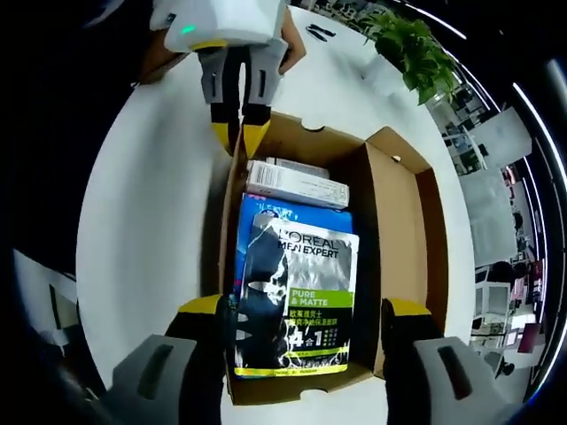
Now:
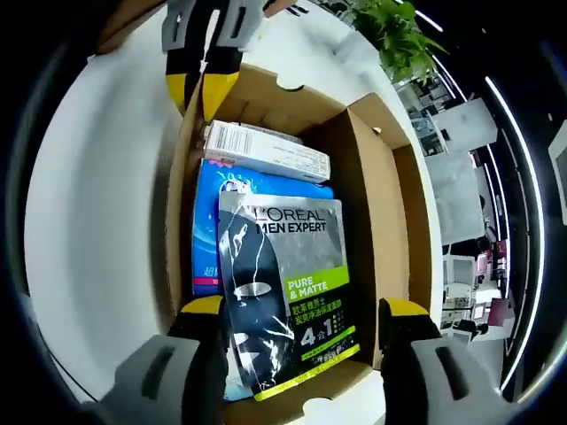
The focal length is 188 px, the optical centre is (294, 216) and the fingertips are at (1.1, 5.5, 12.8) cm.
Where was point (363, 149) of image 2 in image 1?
[379, 179]
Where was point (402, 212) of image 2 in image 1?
[422, 234]
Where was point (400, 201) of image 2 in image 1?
[419, 223]
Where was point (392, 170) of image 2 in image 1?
[412, 194]
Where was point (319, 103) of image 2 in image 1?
[339, 140]
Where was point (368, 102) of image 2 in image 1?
[383, 135]
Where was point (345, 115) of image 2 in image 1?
[363, 149]
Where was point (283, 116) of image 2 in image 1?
[311, 151]
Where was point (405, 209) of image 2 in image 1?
[425, 231]
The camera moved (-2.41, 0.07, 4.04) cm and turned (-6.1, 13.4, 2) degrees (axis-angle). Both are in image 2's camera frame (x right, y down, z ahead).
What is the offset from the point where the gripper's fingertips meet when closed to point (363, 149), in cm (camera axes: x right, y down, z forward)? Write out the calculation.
In image 1: (379, 179)
Lens distortion: small
Corrected for the turn = (379, 179) rotated by (6.1, -13.4, -2) degrees = (330, 159)
Shift in x = 330 - 363 = -33 px
Pixels from centre = 330 - 294 = 36 px
Depth = (focal length × move right - pixels from centre × move ahead) / shift = (188 × (-2.41) - 36 × 4.04) / (-33) = (-453.08 - 145.44) / (-33) = -598.52 / (-33) = 18.1 cm
Right of the camera ≈ 7.4 cm
Down from the camera ≈ -7.1 cm
From the fingertips = (right, down, depth) - fingertips = (7.4, -7.1, 18.1) - (1.1, 5.5, 12.8) = (6.3, -12.6, 5.3) cm
Between the fingers? no
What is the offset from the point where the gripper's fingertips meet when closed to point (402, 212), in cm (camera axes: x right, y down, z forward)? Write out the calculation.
In image 1: (422, 234)
Lens distortion: too large to triangulate
Depth ≈ 25.5 cm
Right of the camera ≈ 16.7 cm
Down from the camera ≈ -0.6 cm
From the fingertips = (right, down, depth) - fingertips = (16.7, -0.6, 25.5) - (1.1, 5.5, 12.8) = (15.6, -6.1, 12.7) cm
Between the fingers? no
